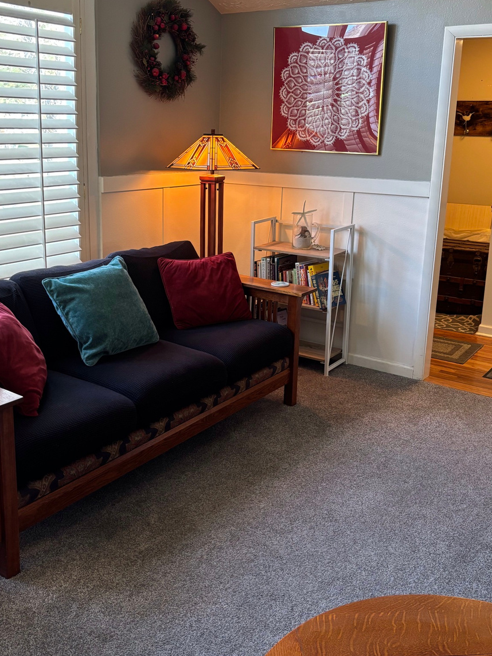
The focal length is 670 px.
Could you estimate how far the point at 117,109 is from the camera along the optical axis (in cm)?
380

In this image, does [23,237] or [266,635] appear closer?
[266,635]

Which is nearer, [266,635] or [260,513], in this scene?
[266,635]

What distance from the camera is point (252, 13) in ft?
14.2

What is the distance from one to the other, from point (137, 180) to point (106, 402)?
1.85m

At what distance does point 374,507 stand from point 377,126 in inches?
90.3

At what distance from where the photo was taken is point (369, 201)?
13.7ft

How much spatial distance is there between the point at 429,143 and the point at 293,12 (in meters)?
1.23

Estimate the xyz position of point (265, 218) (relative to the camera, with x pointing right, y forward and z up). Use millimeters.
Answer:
(131, 4457, 726)

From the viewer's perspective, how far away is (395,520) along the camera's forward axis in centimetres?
273

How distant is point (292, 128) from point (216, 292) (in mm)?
1443

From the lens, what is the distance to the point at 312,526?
267 cm

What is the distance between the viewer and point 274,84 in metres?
4.35

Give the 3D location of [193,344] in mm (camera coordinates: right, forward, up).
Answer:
(-255, 3273, -76)

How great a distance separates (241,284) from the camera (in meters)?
3.68

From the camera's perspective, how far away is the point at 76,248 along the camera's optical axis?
12.3ft

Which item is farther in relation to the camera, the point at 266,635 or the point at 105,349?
the point at 105,349

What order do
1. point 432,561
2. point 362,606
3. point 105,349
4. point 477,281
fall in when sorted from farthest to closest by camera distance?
1. point 477,281
2. point 105,349
3. point 432,561
4. point 362,606

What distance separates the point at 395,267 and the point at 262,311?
3.16ft

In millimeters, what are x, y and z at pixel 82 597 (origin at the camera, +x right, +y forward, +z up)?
(-526, 2216, -863)

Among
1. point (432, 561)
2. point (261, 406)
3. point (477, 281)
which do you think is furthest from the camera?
point (477, 281)

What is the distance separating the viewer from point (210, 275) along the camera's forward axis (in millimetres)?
3569

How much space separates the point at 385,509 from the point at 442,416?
1082mm
